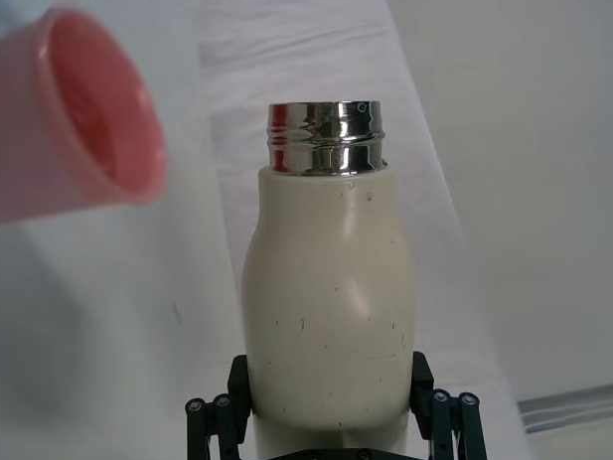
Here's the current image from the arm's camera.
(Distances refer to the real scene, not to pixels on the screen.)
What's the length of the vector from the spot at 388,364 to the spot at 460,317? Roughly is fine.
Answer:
405 millimetres
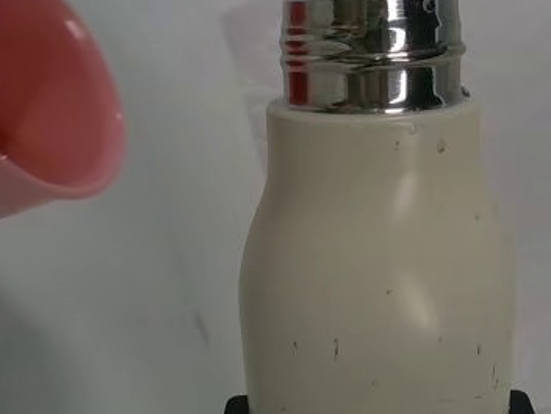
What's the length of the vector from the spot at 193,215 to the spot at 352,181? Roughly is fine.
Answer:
278 millimetres
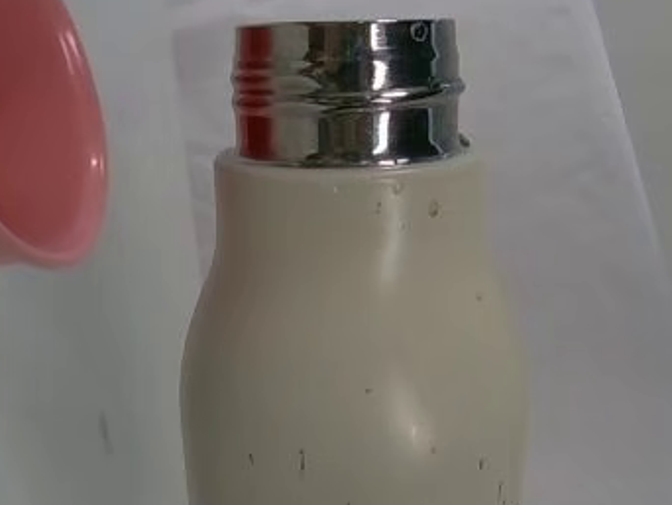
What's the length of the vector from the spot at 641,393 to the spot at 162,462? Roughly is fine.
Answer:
314 millimetres
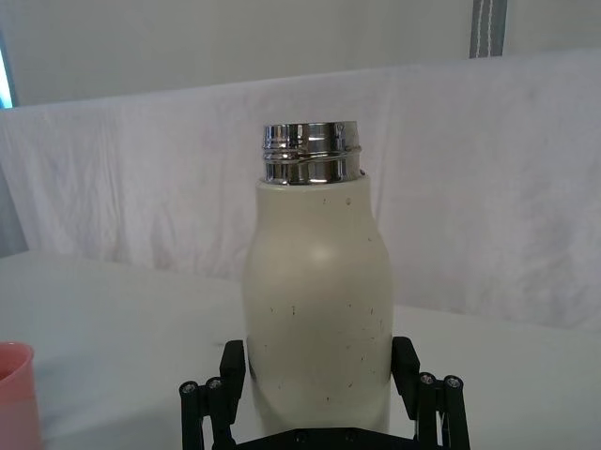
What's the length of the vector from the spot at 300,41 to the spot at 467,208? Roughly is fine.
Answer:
515 millimetres
